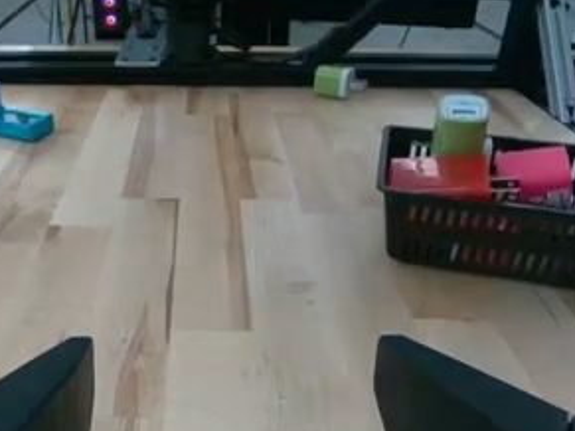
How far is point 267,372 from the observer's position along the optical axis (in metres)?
0.31

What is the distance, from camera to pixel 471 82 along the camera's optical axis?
0.77 metres

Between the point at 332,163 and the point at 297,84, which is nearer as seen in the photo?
the point at 332,163

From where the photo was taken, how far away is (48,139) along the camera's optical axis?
56.3 cm

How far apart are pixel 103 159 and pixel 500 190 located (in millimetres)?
311

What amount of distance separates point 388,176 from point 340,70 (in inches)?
13.42

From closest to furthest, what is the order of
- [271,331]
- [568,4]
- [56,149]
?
[271,331] < [56,149] < [568,4]

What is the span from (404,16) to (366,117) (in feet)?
1.39

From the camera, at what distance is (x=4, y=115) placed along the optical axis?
568 millimetres

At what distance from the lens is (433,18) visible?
1012mm

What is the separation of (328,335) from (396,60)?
0.53 m

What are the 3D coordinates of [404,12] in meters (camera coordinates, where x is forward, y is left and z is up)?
(1.017, -0.169, 0.303)

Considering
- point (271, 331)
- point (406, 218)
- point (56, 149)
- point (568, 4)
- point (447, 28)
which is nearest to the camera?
point (271, 331)

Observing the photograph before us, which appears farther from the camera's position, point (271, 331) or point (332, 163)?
point (332, 163)

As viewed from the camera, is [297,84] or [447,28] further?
[447,28]

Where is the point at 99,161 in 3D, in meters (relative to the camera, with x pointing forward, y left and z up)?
(0.525, 0.159, 0.046)

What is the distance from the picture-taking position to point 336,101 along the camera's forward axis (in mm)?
701

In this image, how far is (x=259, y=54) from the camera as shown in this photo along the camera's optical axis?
783 millimetres

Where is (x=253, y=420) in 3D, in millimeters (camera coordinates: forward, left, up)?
(269, 15, -87)

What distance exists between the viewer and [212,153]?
0.56 meters

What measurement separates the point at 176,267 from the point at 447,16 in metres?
0.76

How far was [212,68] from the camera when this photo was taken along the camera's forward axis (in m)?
0.72

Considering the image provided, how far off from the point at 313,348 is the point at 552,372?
11.6cm
